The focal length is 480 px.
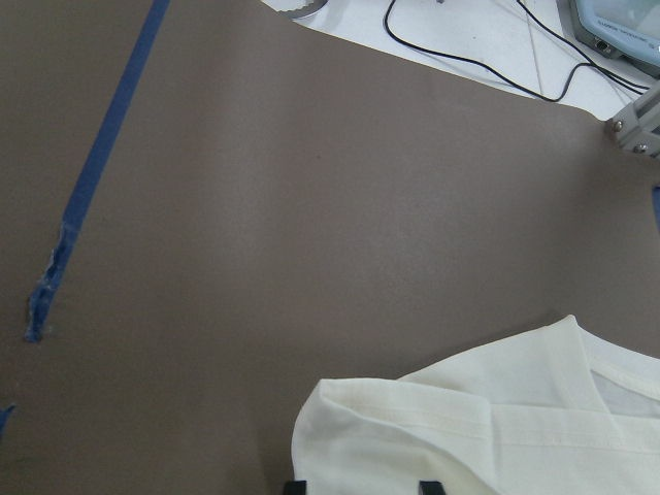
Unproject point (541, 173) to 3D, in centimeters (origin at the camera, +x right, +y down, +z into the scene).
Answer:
(15.9, -5.7, 36.0)

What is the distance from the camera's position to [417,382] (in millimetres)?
252

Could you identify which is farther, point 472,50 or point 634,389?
point 472,50

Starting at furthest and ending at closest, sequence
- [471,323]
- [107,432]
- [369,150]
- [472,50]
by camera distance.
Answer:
[472,50]
[369,150]
[471,323]
[107,432]

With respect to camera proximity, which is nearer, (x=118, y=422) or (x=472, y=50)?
(x=118, y=422)

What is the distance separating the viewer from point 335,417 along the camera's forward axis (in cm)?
20.9

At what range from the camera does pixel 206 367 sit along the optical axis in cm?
22.6

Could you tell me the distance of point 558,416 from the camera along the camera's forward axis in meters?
0.271

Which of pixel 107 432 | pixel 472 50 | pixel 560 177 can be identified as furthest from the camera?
pixel 472 50

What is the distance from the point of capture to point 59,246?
0.231 m

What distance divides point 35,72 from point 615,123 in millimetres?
423

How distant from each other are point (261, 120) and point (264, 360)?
0.153 metres

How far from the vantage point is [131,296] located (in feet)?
0.757

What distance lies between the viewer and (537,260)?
32.0cm

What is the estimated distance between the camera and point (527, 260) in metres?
0.317

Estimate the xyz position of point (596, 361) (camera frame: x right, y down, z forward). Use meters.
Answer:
(0.165, 0.069, 0.297)

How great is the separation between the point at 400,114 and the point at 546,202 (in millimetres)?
123

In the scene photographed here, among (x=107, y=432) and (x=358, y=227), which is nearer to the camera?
(x=107, y=432)

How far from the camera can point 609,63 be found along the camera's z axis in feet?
2.198

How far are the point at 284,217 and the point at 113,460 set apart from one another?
0.480 feet

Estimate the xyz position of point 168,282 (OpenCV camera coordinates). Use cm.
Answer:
(-8.1, 1.6, 24.0)

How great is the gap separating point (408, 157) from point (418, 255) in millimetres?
75

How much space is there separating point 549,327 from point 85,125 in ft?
0.973
